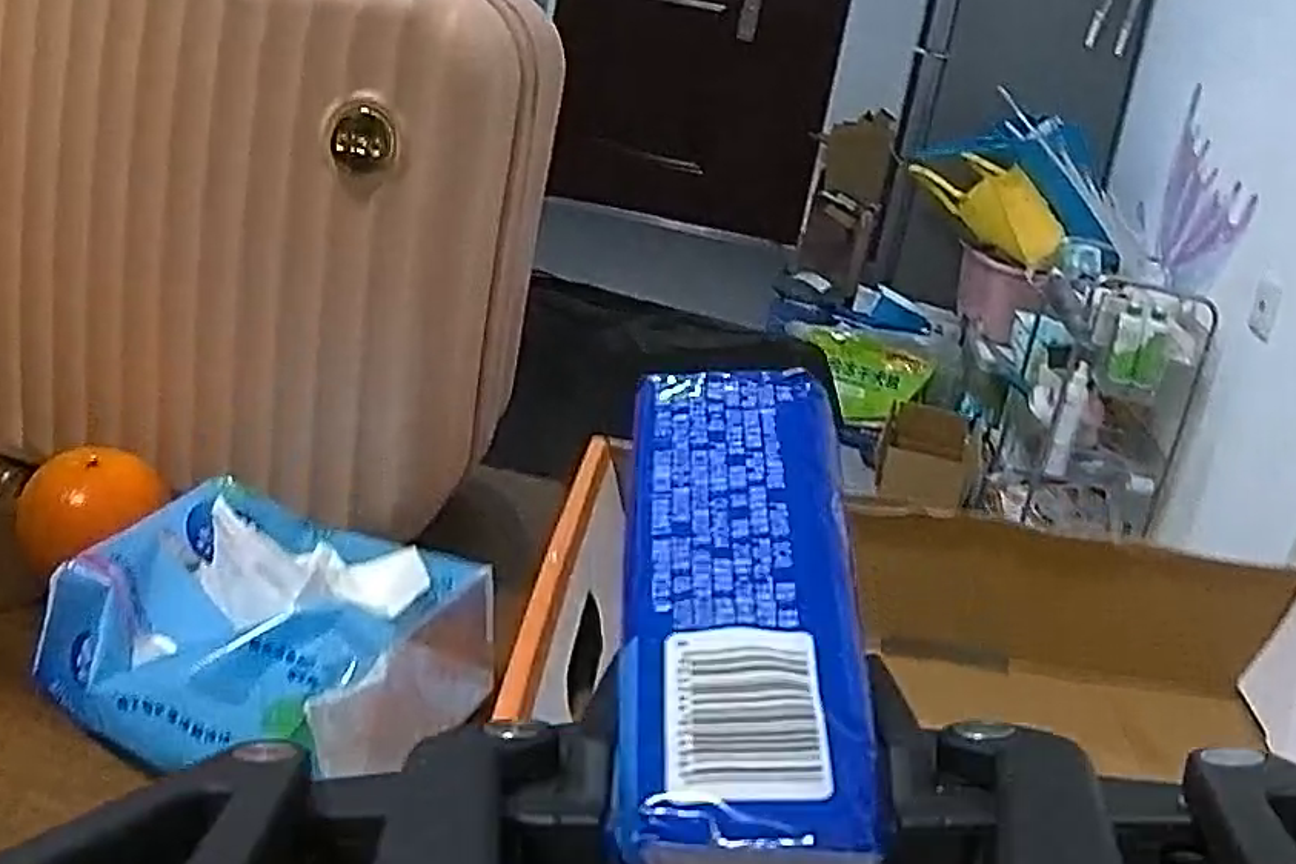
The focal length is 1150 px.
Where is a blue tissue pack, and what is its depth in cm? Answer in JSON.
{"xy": [744, 740], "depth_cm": 10.6}
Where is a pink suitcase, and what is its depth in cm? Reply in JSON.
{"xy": [216, 205], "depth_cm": 39.7}
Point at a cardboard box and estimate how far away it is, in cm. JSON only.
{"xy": [924, 448], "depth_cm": 226.6}
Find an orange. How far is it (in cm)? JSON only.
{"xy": [96, 489], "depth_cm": 37.0}
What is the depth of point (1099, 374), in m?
1.960
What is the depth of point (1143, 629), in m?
0.487
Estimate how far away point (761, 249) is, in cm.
474.3
